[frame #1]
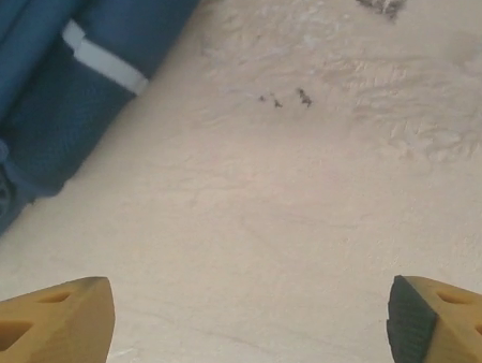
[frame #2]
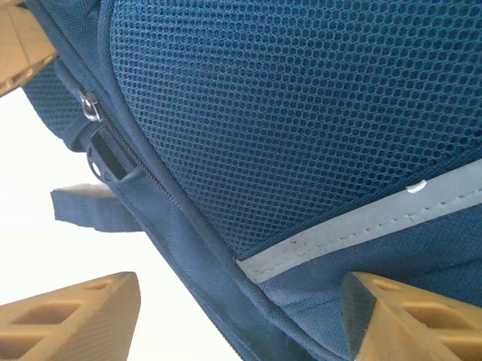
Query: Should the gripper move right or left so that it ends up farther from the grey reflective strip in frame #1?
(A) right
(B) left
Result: A
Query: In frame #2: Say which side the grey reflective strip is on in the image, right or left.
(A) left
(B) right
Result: B
